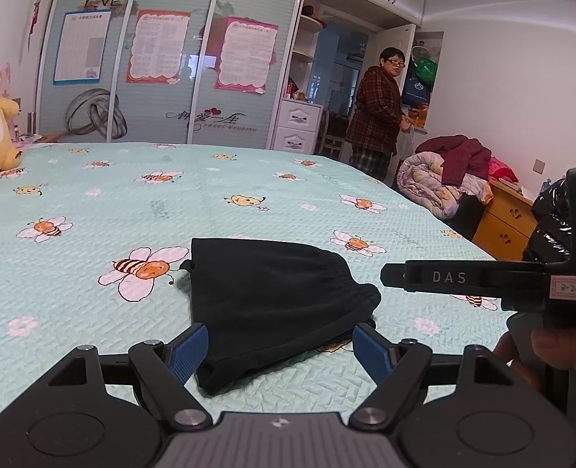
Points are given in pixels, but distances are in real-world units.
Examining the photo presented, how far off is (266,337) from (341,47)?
140.25 inches

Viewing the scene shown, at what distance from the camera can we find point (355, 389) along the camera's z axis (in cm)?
35.5

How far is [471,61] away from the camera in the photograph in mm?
1904

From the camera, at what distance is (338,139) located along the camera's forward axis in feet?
11.882

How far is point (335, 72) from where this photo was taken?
3.158 m

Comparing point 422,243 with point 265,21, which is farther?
point 265,21

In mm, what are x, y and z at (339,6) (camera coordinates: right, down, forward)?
(528, -2311, 2420)

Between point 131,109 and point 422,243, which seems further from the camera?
point 131,109

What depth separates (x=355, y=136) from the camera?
2104 mm

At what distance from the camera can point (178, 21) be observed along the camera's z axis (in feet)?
5.971

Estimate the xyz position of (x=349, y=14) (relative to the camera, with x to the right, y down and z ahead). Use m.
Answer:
(0.655, -2.328, 2.550)

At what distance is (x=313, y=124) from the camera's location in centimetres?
257.3

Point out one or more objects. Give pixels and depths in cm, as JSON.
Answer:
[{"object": "bee-print bedspread", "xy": [79, 189], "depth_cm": 76.9}]

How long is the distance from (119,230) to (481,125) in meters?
2.456

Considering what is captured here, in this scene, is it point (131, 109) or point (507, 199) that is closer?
point (507, 199)

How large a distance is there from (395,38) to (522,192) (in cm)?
212.3

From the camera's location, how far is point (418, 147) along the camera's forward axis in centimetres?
195.4

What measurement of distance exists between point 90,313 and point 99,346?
0.240 ft
